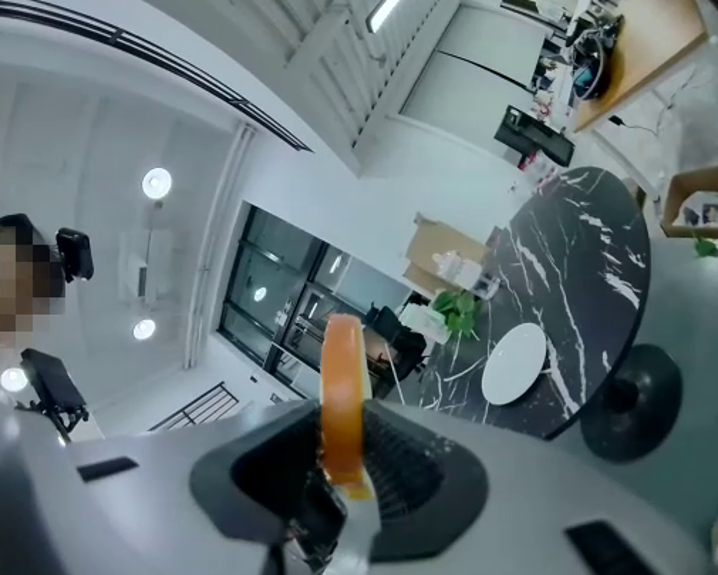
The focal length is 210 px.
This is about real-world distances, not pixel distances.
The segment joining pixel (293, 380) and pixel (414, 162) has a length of 5079 mm.
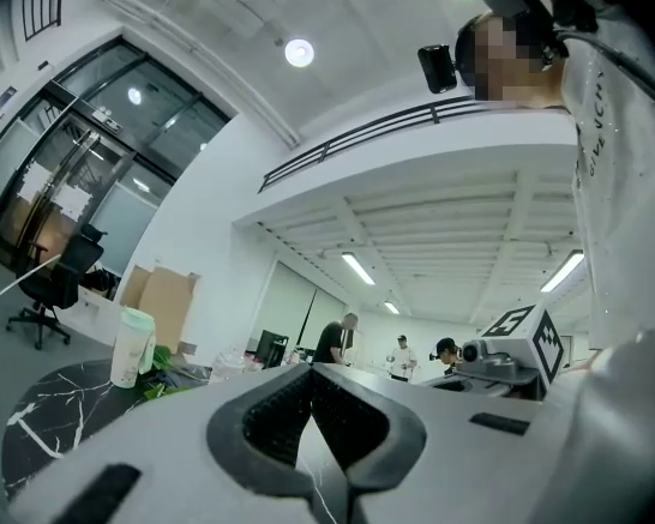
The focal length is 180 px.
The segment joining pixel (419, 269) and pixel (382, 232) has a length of 1258 mm.
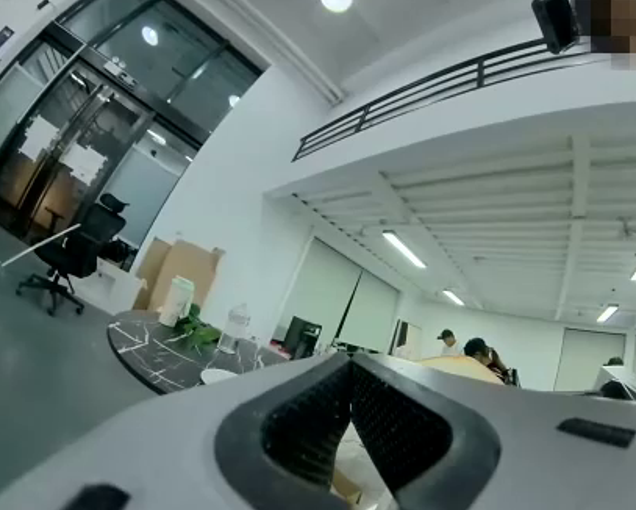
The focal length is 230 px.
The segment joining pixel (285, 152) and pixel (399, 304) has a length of 4951 mm.
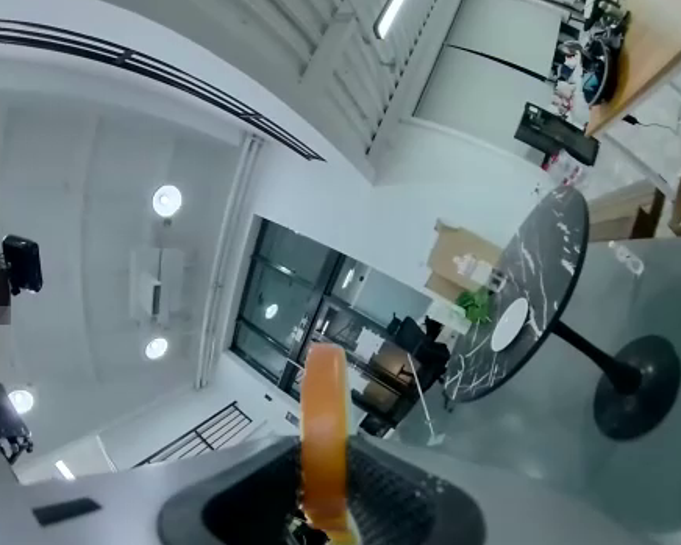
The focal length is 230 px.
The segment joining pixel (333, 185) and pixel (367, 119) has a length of 1181 mm.
